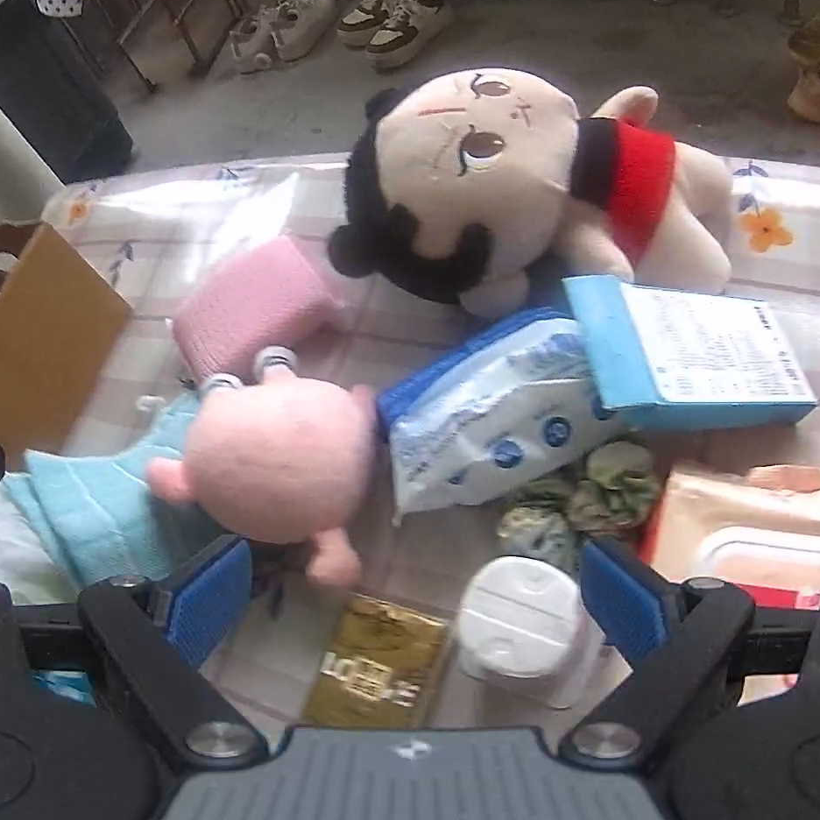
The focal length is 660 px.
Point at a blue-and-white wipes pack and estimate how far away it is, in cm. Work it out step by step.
Position in the image: (513, 412)
Endpoints: (458, 362), (518, 485)
Size in pixels = √((518 - 458)² + (485 - 362)²) = 137 px
Real size ≈ 6.4 cm
Depth = focal length · real size / size in pixels = 660 · 6.4 / 137 = 30.8 cm
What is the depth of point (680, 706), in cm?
6.7
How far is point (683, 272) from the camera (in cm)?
32.9
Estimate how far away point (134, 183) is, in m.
0.61
